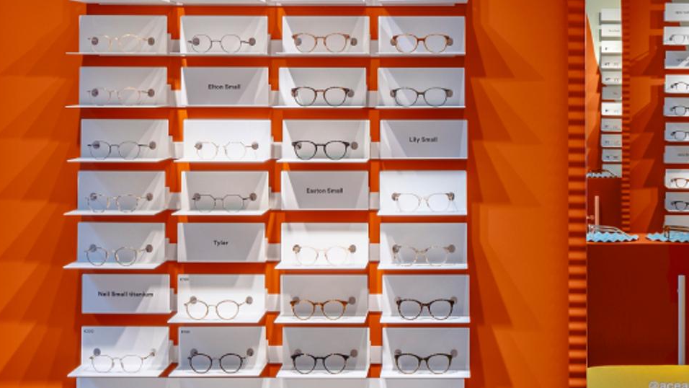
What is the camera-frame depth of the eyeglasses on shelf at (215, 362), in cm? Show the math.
Opposite edges: (180, 361), (258, 365)
Actual span across the line of sight: about 20.5 cm
Span in pixels = sqrt((258 - 180)^2 + (365 - 361)^2) = 78 px
Focal length: about 1200 px
Distance = focal length * actual span / span in pixels = 1200 * 20.5 / 78 = 315.4 cm
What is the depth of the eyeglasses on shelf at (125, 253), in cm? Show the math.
Opposite edges: (81, 254), (159, 255)
Actual span across the line of sight: about 20.7 cm
Span in pixels = sqrt((159 - 81)^2 + (255 - 254)^2) = 78 px
Distance = focal length * actual span / span in pixels = 1200 * 20.7 / 78 = 318.5 cm
